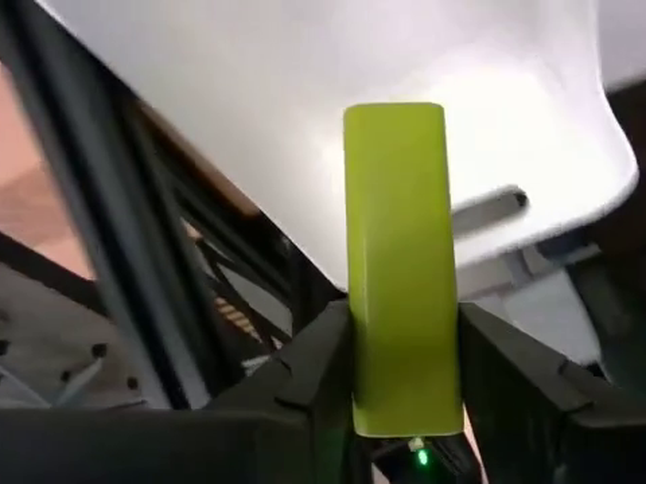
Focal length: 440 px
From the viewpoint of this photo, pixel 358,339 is 0.094m away.
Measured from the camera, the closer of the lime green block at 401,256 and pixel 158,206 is the lime green block at 401,256.
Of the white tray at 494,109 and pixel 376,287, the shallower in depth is pixel 376,287.
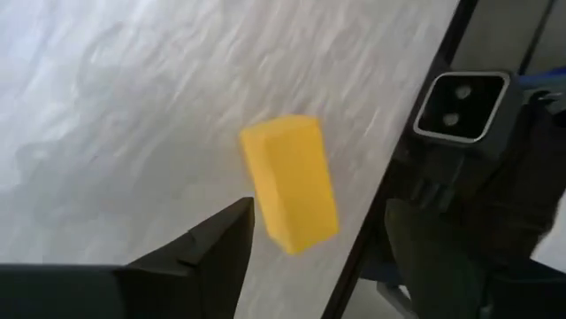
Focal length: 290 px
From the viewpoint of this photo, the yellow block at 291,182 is 0.130m away.
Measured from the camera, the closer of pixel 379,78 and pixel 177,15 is pixel 177,15.
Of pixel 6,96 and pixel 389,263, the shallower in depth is pixel 6,96.
